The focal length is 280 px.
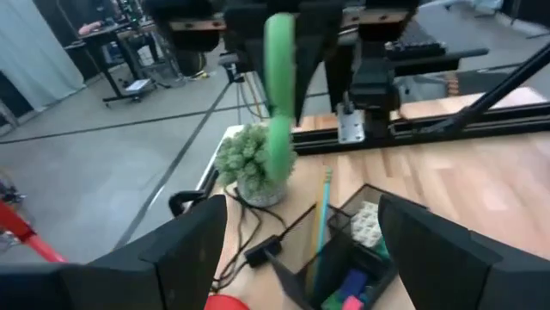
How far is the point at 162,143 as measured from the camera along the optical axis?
277.4 centimetres

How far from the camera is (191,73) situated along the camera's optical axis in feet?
13.003

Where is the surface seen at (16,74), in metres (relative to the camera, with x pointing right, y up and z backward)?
(-3.885, 1.239, -4.110)

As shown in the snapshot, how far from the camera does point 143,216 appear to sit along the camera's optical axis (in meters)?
1.952

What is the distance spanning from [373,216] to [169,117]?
10.574 feet

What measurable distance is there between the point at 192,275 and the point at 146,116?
12.304ft

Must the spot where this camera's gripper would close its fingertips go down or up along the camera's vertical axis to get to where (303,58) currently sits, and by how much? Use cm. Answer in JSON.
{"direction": "up", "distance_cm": 8.3}

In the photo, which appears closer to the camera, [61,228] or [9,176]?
[61,228]

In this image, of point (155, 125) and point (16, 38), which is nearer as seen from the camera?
point (155, 125)

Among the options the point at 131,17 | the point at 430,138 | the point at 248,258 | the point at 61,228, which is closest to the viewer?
the point at 248,258

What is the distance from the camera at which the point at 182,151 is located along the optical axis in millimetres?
2554

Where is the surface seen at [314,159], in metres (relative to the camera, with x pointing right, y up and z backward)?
(0.083, -0.004, -0.614)

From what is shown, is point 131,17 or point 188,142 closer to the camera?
point 188,142

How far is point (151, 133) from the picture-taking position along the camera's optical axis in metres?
3.014

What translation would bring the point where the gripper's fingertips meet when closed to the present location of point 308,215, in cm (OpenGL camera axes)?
(3.1, -5.7, -25.7)

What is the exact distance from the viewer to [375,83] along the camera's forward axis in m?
0.505

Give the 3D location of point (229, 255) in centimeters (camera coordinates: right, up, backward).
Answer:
(-8.0, -16.1, -45.8)

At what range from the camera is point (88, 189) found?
239.7 cm

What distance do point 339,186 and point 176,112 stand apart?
3156 mm

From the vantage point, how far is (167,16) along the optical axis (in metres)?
0.193

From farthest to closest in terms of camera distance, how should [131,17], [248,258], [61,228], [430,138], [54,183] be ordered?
1. [131,17]
2. [54,183]
3. [61,228]
4. [430,138]
5. [248,258]

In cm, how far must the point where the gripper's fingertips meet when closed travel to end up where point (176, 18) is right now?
16.8

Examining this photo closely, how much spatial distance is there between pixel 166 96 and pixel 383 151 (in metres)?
3.800

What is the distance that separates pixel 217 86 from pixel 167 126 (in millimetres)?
1009

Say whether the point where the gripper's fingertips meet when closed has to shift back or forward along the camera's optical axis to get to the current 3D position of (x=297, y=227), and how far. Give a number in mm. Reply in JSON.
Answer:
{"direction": "forward", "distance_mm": 249}

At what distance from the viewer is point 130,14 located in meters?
3.585

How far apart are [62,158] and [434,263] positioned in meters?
3.809
